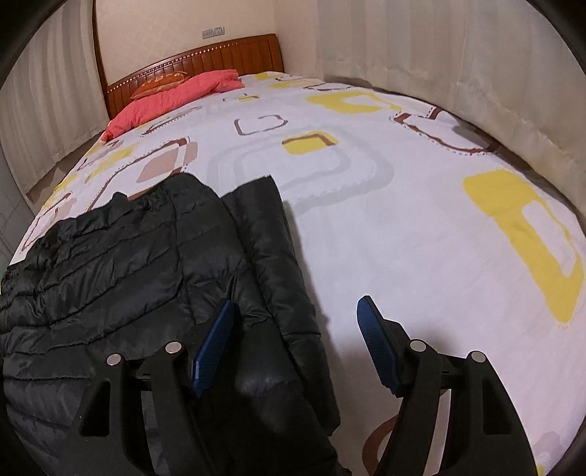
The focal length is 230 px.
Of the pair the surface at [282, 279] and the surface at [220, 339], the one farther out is the surface at [282, 279].
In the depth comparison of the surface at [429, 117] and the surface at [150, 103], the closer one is the surface at [429, 117].
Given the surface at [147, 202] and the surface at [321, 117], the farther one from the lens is the surface at [321, 117].
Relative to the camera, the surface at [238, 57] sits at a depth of 118.7 centimeters.
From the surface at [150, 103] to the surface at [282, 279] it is 136.7 centimeters.
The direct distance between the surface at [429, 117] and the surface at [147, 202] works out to 59.7 centimeters.
